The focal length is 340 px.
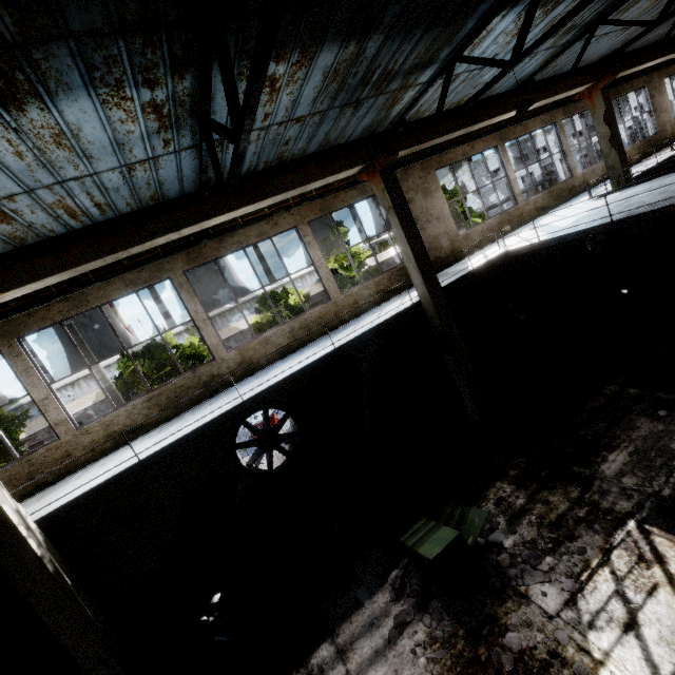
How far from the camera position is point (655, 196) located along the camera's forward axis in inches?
330

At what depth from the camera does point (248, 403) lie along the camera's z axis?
7.82m

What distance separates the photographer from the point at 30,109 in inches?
185

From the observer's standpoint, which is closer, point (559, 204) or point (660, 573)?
point (660, 573)

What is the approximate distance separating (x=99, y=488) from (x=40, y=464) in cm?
295

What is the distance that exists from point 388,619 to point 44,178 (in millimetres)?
10046

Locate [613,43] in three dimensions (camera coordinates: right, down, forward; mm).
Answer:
(12296, -13095, 15047)

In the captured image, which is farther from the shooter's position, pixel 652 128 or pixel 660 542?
pixel 652 128

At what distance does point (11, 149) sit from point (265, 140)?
5193 millimetres

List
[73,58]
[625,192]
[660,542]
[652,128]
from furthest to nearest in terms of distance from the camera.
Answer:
[652,128], [625,192], [660,542], [73,58]

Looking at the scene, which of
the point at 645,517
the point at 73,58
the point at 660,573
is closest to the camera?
the point at 73,58

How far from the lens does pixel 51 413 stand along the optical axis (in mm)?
8312

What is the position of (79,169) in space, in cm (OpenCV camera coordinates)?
(-489, -319, 640)

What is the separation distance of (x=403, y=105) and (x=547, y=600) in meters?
12.7

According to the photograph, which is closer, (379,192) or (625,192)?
(379,192)

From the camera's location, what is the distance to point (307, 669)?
572 centimetres

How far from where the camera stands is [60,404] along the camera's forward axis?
845 cm

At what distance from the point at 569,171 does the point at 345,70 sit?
14.0 m

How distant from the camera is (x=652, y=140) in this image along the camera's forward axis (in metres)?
18.6

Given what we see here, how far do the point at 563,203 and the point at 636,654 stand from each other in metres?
16.9

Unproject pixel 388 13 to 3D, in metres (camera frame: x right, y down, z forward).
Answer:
(0.95, -6.02, 6.26)

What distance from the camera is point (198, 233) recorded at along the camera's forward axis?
31.3 ft

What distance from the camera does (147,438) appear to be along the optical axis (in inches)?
336
